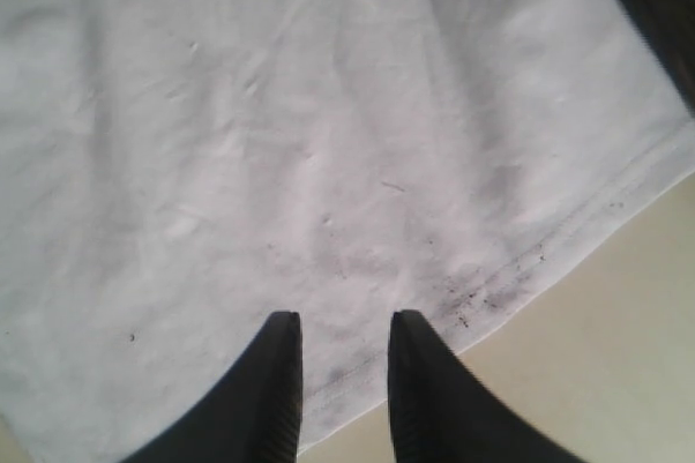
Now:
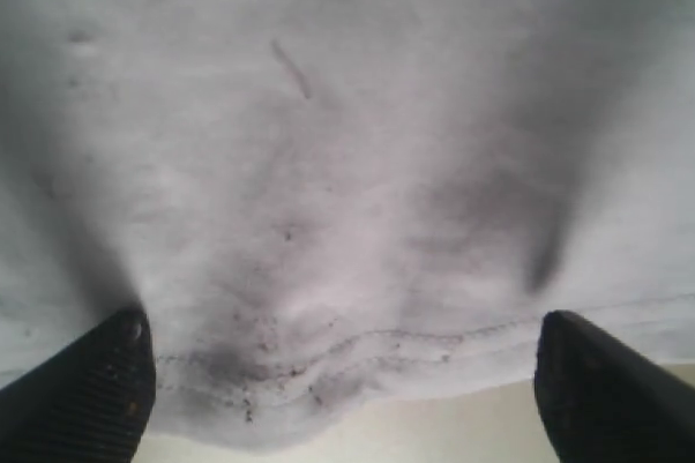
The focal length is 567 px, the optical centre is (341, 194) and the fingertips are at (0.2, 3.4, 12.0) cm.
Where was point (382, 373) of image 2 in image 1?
[522, 284]
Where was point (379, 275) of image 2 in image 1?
[484, 240]
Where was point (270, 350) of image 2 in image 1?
[455, 290]
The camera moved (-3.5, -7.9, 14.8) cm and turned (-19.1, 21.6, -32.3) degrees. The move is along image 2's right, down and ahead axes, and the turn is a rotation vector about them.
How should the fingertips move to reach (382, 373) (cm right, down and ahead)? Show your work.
Match in image 1: (522, 284)
Lens distortion: small
With the camera's turn undone = (522, 284) rotated by (19.1, -21.6, 32.3) degrees = (290, 122)
Disparity in y = 122 − 373 = -251 px
Pixels from centre = 122 − 194 = -72 px
Depth = (focal length × move down − pixels from centre × move ahead) ÷ disparity = (567 × (-7.9) − (-72) × 14.8) ÷ (-251) = (-4479.3 − (-1065.6)) ÷ (-251) = -3413.7 ÷ (-251) = 13.6 cm
Right of the camera = (x − centre x) × depth ÷ focal length = (382 − 341) × 13.6 ÷ 567 = 1.0 cm
Down from the camera = (y − centre y) × depth ÷ focal length = (373 − 194) × 13.6 ÷ 567 = 4.3 cm
Offset = (right, down, depth) − fingertips = (1.0, 4.3, 13.6) − (0.2, 3.4, 12.0) = (0.8, 0.9, 1.6) cm
Between the fingers? maybe
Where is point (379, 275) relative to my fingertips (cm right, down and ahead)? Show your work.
Match in image 1: (484, 240)
Lens distortion: small
With the camera's turn undone = (484, 240) rotated by (19.1, -21.6, 32.3) degrees = (283, 67)
Disparity in y = 67 − 275 = -208 px
Pixels from centre = 67 − 194 = -127 px
Depth = (focal length × move down − pixels from centre × move ahead) ÷ disparity = (567 × (-7.9) − (-127) × 14.8) ÷ (-208) = (-4479.3 − (-1879.6)) ÷ (-208) = -2599.7 ÷ (-208) = 12.5 cm
Right of the camera = (x − centre x) × depth ÷ focal length = (379 − 341) × 12.5 ÷ 567 = 0.8 cm
Down from the camera = (y − centre y) × depth ÷ focal length = (275 − 194) × 12.5 ÷ 567 = 1.8 cm
Offset = (right, down, depth) − fingertips = (0.8, 1.8, 12.5) − (0.2, 3.4, 12.0) = (0.6, -1.6, 0.5) cm
Between the fingers? maybe
